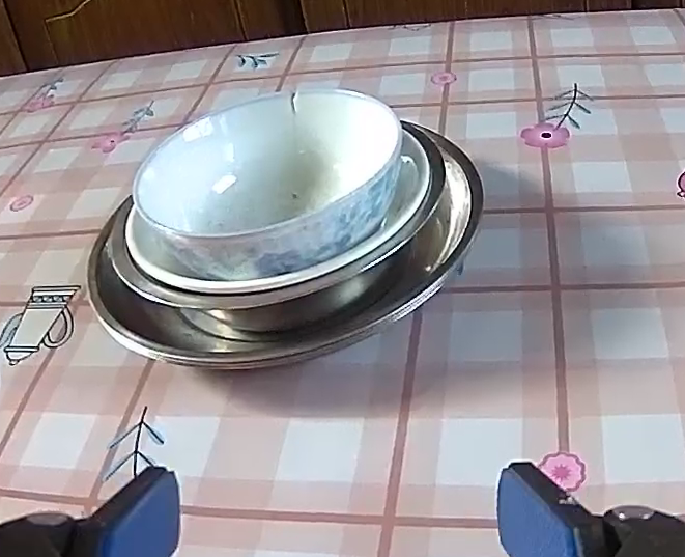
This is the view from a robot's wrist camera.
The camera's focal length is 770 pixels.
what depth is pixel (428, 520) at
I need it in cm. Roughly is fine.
29 cm
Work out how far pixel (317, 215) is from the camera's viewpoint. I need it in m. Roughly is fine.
0.34 m
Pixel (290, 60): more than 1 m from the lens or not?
Nope
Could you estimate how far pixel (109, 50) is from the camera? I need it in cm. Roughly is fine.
103 cm
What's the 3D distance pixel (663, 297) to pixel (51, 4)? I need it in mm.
937 mm
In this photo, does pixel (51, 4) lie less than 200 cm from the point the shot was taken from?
Yep
